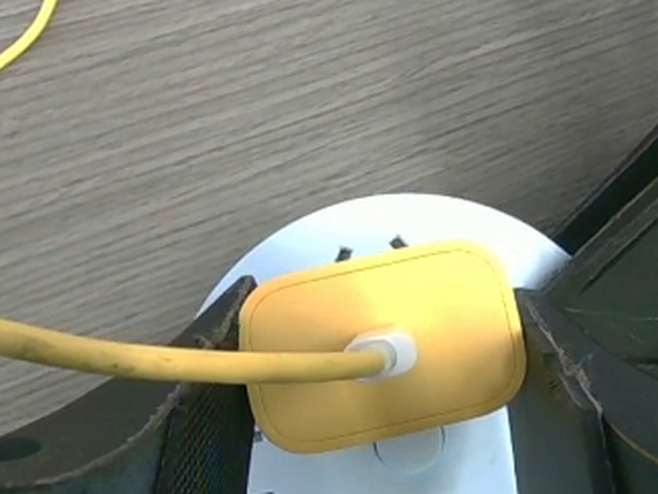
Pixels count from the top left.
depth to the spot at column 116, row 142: 212 millimeters.
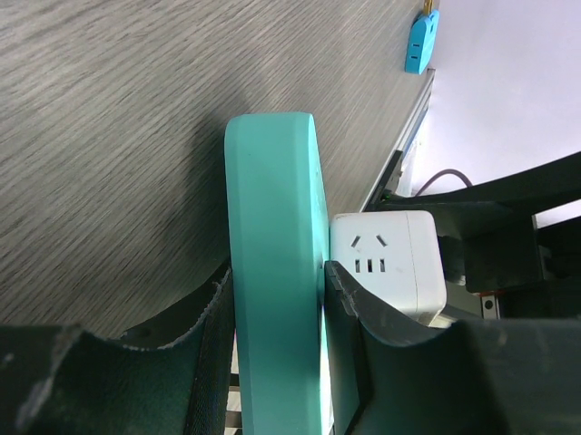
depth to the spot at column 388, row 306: 92 millimeters.
